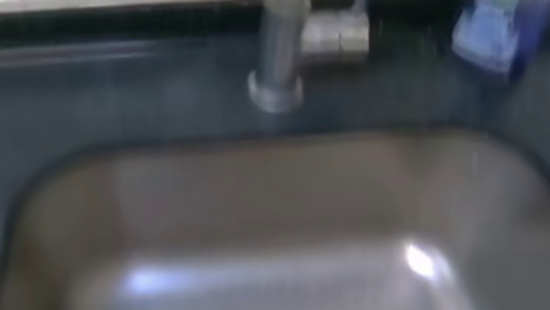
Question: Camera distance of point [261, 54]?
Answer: Around 0.455 m.

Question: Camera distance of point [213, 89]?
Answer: Around 0.475 m.

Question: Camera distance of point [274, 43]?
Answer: Around 0.438 m.

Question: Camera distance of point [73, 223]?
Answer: Around 0.411 m.

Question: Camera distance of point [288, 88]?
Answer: Around 0.470 m.

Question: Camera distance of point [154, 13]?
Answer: Around 0.502 m.

